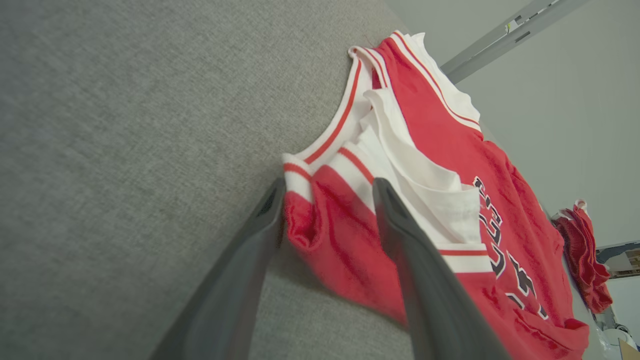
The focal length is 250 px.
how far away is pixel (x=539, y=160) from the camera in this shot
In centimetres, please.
77.8 centimetres
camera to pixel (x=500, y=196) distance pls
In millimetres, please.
266 millimetres
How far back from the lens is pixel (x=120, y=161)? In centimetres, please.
8.7 centimetres
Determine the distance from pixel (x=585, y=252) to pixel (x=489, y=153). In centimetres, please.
32.6 centimetres
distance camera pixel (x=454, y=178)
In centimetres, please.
16.2 centimetres
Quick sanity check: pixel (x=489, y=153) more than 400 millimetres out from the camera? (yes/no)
no
